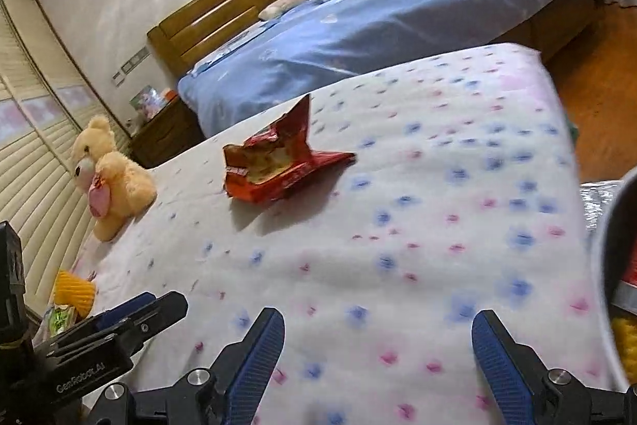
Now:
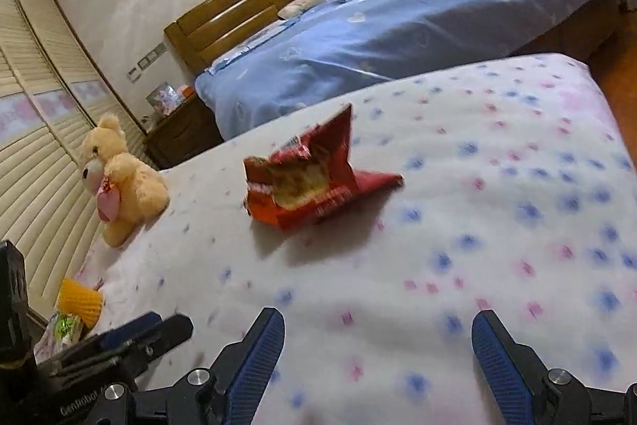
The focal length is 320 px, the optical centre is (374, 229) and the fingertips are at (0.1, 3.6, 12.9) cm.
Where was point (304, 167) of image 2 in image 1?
[273, 149]
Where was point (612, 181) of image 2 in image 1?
[536, 145]
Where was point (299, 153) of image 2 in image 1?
[268, 137]
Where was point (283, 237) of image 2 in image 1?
[257, 212]
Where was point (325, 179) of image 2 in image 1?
[289, 158]
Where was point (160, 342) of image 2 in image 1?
[155, 319]
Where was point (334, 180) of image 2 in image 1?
[297, 158]
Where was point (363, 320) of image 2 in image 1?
[319, 267]
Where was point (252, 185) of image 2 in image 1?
[230, 169]
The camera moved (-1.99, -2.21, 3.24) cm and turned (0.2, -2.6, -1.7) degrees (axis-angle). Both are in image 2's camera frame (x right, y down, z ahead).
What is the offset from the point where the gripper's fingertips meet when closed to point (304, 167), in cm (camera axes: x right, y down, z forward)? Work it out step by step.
Same point in image 1: (273, 149)
Lens distortion: too large to triangulate
Depth by eye ≈ 20.1 cm
Right of the camera = (x − centre x) × depth / focal length = (304 − 374) × 20.1 / 320 = -4.4 cm
Down from the camera = (y − centre y) × depth / focal length = (167 − 229) × 20.1 / 320 = -3.9 cm
Offset = (right, down, depth) − fingertips = (-4.4, -3.9, 20.1) − (0.1, 3.6, 12.9) = (-4.5, -7.5, 7.2) cm
Between the fingers? no
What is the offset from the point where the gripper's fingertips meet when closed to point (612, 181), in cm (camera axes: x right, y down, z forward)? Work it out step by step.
Same point in image 1: (536, 145)
Lens distortion: too large to triangulate
Depth by eye ≈ 13.5 cm
Right of the camera ≈ 12.8 cm
Down from the camera ≈ -2.6 cm
Offset = (right, down, depth) − fingertips = (12.8, -2.6, 13.5) − (0.1, 3.6, 12.9) = (12.7, -6.2, 0.6) cm
Between the fingers? no
